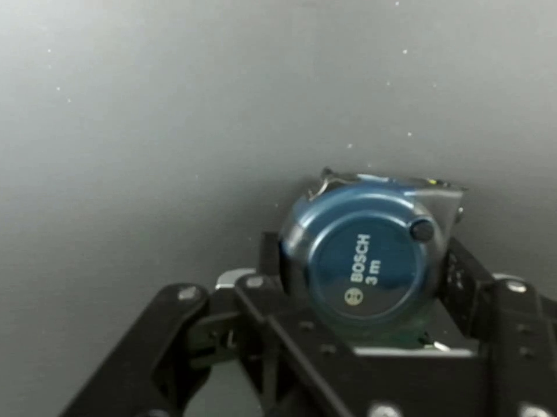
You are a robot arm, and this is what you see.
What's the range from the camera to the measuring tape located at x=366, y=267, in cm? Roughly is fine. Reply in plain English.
In camera coordinates, the measuring tape located at x=366, y=267 has a depth of 15 centimeters.

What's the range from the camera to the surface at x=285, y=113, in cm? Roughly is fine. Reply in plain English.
In camera coordinates, the surface at x=285, y=113 has a depth of 17 centimeters.

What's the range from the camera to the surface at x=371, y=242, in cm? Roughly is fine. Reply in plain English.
In camera coordinates, the surface at x=371, y=242 has a depth of 14 centimeters.

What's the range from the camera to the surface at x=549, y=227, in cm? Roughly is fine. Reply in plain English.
In camera coordinates, the surface at x=549, y=227 has a depth of 18 centimeters.

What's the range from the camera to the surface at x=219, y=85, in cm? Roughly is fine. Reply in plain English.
In camera coordinates, the surface at x=219, y=85 has a depth of 17 centimeters.

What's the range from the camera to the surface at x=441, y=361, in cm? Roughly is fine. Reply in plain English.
In camera coordinates, the surface at x=441, y=361 has a depth of 9 centimeters.

